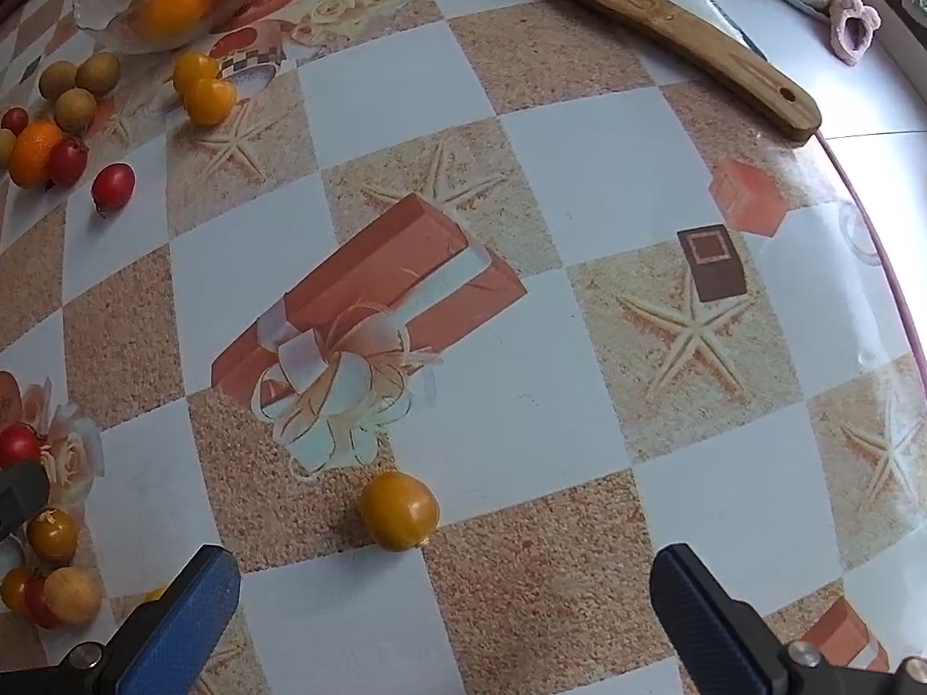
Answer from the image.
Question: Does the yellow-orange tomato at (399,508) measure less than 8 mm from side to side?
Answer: No

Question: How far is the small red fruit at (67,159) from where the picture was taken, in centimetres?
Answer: 16.0 cm or so.

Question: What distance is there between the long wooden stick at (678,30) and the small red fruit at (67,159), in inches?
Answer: My estimate is 10.9 in.

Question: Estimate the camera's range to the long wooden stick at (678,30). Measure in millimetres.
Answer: 135 mm.

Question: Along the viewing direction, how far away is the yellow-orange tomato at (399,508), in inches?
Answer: I'd estimate 4.9 in.

